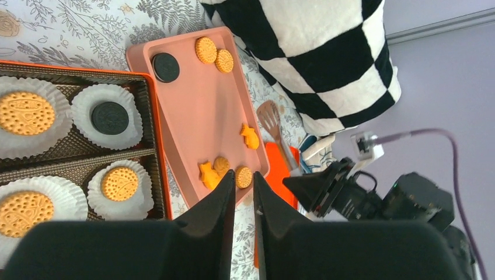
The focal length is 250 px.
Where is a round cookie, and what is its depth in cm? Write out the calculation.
Pixel: (28, 113)
Opposite edges: (27, 92), (27, 135)
Span in the image = 135 - 92 = 43 px
Actual span ≈ 4.6 cm
Depth = focal length × actual span / span in the image = 250 × 4.6 / 43 = 26.7 cm
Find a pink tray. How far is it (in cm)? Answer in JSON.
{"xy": [205, 99], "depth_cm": 48.0}
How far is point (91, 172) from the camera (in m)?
0.32
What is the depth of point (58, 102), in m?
0.29
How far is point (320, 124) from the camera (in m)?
0.80
